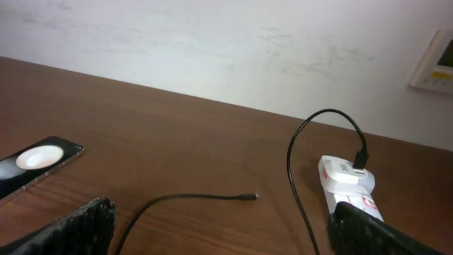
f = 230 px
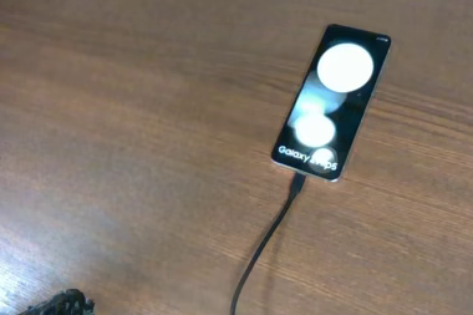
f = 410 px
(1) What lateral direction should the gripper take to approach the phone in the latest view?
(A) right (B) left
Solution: A
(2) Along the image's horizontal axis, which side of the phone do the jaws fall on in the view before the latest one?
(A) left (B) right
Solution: B
